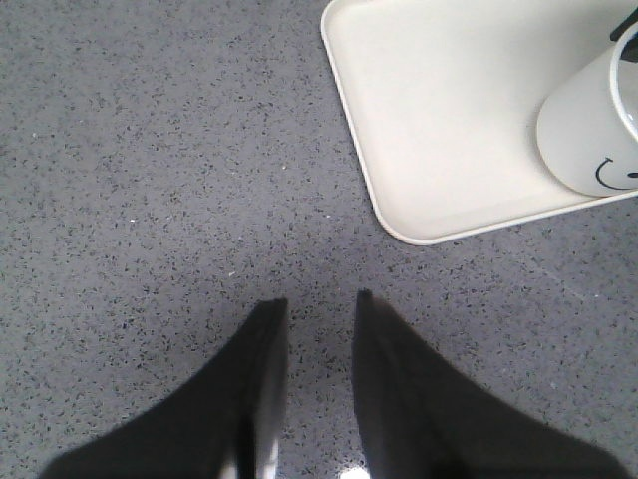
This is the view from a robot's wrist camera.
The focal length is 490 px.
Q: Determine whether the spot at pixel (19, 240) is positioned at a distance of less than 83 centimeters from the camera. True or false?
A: True
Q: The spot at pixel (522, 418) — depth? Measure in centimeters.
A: 6.8 centimeters
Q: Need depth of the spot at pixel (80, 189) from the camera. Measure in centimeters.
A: 35.8 centimeters
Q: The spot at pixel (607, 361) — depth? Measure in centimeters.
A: 32.0 centimeters
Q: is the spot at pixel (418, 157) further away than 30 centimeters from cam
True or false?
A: True
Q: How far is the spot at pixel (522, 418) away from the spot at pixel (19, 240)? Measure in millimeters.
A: 365 millimeters
